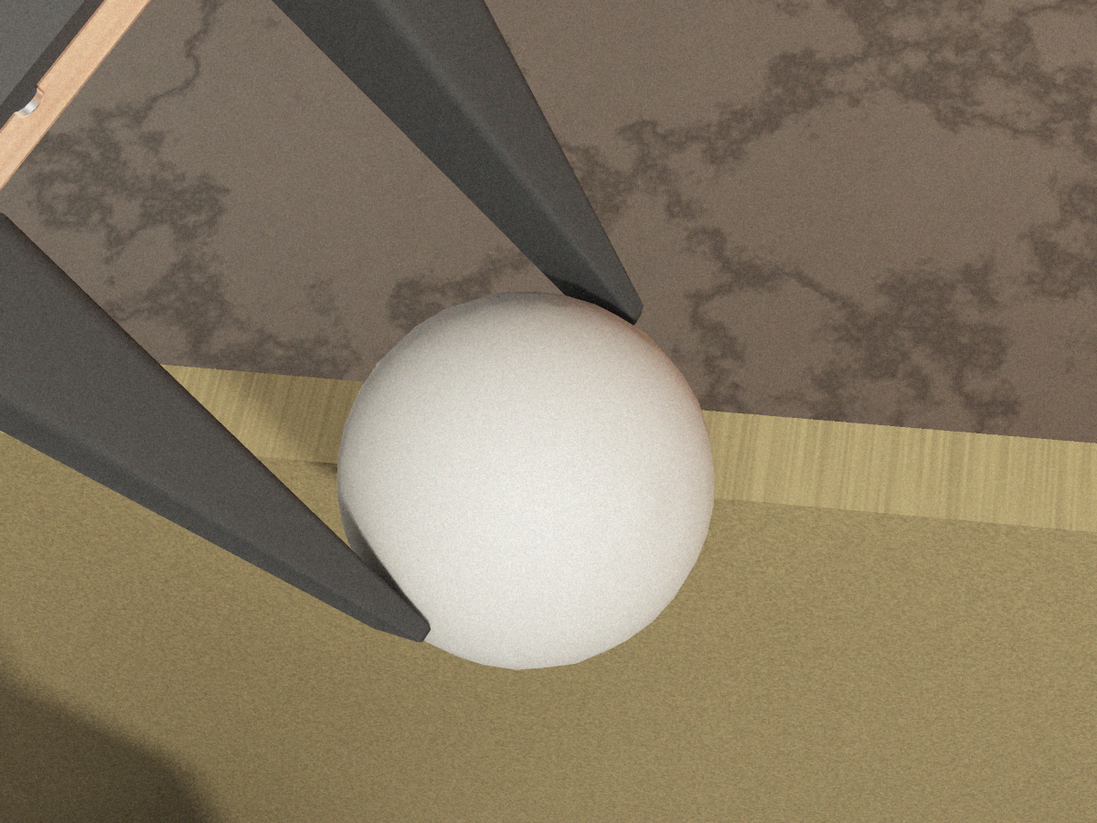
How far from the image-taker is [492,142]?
395 millimetres

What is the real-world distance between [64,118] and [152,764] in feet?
4.241

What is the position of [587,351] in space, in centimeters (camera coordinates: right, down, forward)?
(0.7, -1.0, 39.9)

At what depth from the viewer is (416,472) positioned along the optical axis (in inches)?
15.49

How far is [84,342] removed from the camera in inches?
13.69

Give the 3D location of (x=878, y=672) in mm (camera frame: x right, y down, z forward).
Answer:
(71, 56, 513)

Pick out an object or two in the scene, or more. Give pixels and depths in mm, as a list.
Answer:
- ball (527, 478): 388 mm

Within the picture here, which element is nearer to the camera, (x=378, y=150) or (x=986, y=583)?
(x=986, y=583)

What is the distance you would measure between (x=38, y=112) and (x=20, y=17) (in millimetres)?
15

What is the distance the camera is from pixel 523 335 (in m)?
0.400

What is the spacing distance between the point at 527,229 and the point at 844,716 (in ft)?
0.557

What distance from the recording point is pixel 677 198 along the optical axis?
174.3cm

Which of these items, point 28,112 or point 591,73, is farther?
point 591,73

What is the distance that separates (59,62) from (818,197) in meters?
1.413

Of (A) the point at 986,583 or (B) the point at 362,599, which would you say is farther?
(A) the point at 986,583

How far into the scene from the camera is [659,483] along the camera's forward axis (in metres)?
0.397

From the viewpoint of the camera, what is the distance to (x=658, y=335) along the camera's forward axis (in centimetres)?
167.8

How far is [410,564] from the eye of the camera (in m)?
0.398
